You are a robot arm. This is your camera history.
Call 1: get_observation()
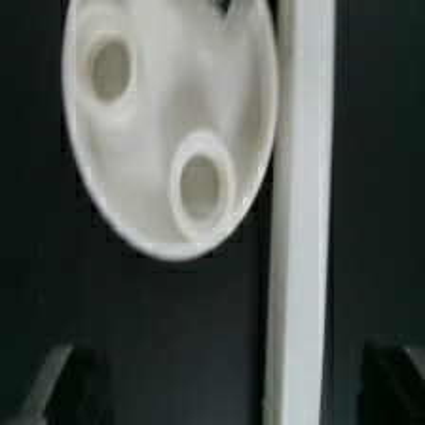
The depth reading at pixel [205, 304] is 6.9 inches.
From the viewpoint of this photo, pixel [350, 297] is 7.3 inches away.
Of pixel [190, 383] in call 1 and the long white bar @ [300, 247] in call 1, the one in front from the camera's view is the long white bar @ [300, 247] in call 1.
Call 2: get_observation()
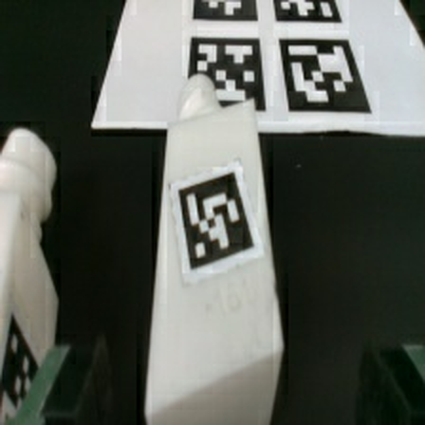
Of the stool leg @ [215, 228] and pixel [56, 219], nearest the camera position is the stool leg @ [215, 228].
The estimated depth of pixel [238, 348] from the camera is 2.9 inches.
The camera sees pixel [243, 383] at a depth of 3.0 inches.
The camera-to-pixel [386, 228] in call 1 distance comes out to 7.3 inches.
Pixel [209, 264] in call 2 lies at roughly 3.3 inches from the camera.
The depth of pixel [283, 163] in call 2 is 6.2 inches.
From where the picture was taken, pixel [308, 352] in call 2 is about 4.5 inches away.
